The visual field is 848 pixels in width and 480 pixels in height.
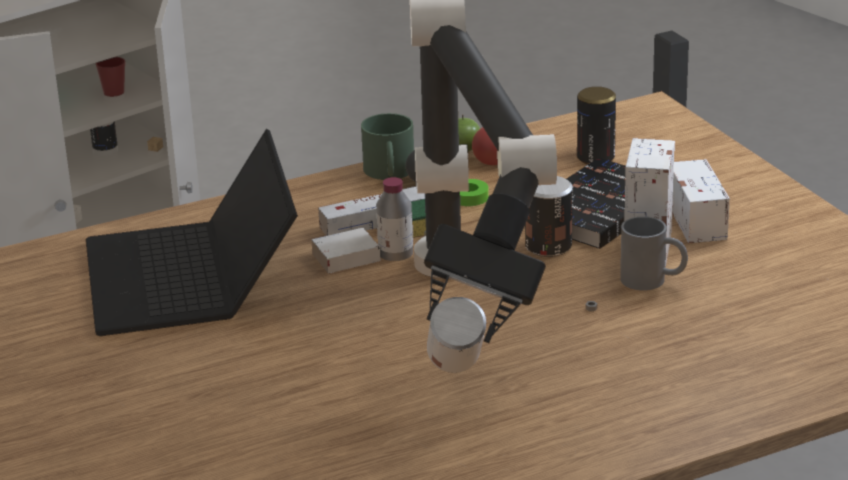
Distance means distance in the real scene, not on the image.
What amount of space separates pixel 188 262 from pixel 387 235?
1.031 ft

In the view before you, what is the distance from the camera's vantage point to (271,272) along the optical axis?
289.4 cm

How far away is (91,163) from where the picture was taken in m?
4.572

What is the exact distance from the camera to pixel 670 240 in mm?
2781

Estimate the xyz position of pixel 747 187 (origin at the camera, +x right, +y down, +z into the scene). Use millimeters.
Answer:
(539, -87, 3098)

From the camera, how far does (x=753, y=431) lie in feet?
8.116

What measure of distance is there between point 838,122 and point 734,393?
9.932 ft

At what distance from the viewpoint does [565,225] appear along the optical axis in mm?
2889

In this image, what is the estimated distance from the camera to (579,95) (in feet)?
10.341

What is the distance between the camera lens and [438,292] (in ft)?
8.288

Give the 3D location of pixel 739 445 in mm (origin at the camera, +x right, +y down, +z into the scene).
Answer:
(415, 270, 2447)

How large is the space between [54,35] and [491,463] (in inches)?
94.04

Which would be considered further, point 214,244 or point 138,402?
point 214,244

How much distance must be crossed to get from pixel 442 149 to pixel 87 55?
180.0cm

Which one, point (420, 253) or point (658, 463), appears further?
point (420, 253)

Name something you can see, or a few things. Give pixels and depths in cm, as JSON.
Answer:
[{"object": "laptop", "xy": [193, 256], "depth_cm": 292.0}, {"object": "can", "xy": [596, 124], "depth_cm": 314.7}]

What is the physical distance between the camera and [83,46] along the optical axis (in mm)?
4397
